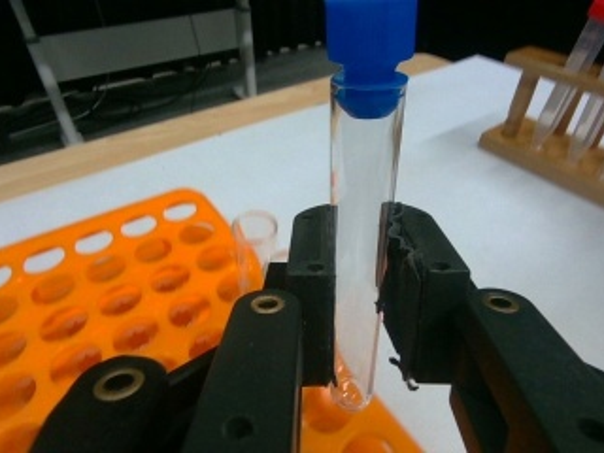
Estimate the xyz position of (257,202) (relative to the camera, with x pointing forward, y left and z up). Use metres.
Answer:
(0.310, 0.033, 0.018)

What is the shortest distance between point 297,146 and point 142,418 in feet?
1.107

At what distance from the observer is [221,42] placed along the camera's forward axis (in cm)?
172.4

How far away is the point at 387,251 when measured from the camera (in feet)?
0.292

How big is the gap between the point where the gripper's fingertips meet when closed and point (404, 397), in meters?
0.116

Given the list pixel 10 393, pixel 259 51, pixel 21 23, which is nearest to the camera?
pixel 10 393

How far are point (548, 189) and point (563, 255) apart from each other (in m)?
0.081

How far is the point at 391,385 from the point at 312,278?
0.488ft

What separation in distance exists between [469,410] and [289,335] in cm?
3.5

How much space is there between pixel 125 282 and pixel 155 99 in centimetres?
191.8

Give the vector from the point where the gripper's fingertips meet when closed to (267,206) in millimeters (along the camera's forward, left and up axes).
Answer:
(195, 41, 22)

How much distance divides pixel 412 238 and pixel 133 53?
5.747ft

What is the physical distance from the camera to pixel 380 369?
8.13 inches

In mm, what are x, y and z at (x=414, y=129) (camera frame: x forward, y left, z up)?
(402, -112, 96)

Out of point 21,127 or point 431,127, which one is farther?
point 21,127

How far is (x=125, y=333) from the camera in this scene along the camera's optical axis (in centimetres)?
16.9

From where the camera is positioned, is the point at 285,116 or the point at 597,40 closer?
the point at 597,40

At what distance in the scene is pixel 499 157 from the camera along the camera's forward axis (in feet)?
1.183

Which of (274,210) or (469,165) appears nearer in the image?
(274,210)

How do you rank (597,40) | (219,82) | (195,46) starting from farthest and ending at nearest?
(219,82) > (195,46) > (597,40)

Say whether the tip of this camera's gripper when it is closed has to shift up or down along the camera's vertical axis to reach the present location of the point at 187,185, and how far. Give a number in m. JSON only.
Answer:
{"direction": "up", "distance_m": 0.040}

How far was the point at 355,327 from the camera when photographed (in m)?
0.087

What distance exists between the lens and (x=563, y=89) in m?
0.306

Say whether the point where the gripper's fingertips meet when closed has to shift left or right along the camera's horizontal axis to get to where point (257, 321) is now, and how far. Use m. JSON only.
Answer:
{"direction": "left", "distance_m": 0.022}

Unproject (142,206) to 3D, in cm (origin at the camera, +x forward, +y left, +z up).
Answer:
(22.9, 8.7, 1.1)

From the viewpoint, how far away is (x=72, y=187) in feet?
1.067

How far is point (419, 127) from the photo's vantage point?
0.404 metres
